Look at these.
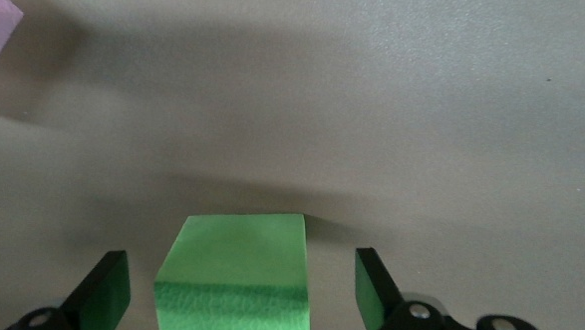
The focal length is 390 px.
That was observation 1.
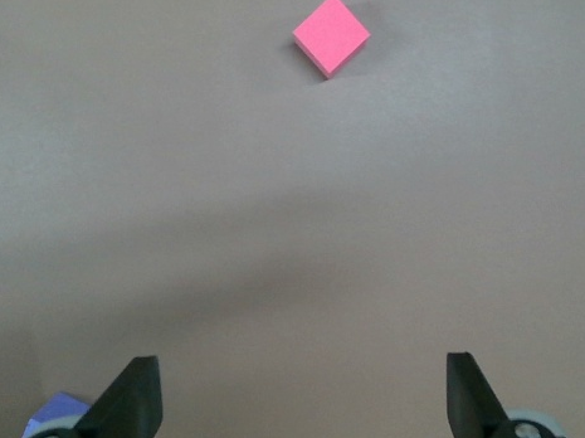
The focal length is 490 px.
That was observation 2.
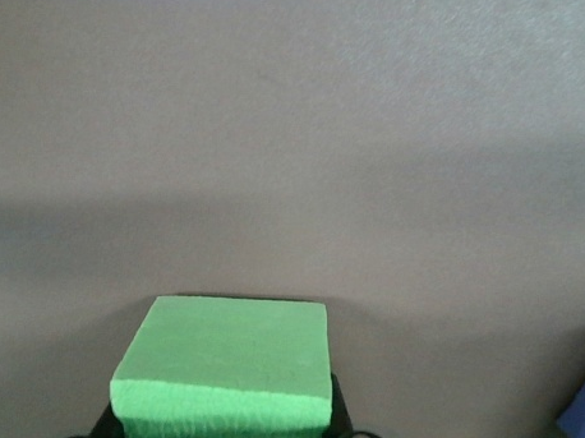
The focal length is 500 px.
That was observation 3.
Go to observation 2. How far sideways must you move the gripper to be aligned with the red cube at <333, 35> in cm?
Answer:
Right: 0.9 centimeters
